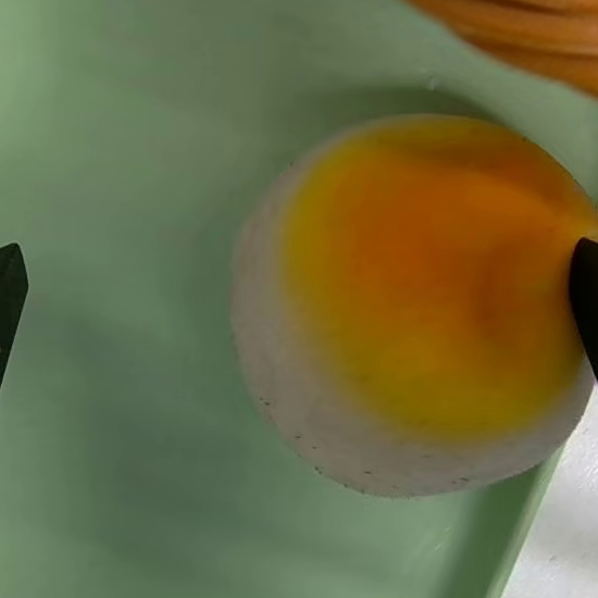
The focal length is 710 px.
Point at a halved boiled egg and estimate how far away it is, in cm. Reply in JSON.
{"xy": [411, 348], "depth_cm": 11.5}
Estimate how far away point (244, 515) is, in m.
0.163
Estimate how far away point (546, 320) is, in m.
0.119
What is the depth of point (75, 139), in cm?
15.7
